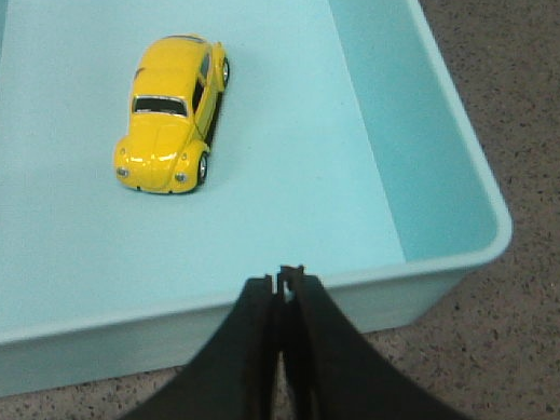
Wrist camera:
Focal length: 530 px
Query: I want to know how far the point at [9, 317] is from the camera. Use millimetres. A rough figure will do. Reply in plain English.
Result: Depth: 266 mm.
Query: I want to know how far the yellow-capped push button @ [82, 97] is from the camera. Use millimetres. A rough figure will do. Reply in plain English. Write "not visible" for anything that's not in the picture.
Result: not visible
Query: Of the point at [53, 342] and the point at [490, 338], which sits deeper in the scene? Reply in plain English.
Result: The more distant is the point at [490, 338].
Query: Is there a blue box in this image?
Result: yes
Query: the depth at the yellow beetle, in millimetres? A rough figure will do. Reply in plain English. Write "not visible" for anything that's not in the picture.
Result: Looks like 277 mm.
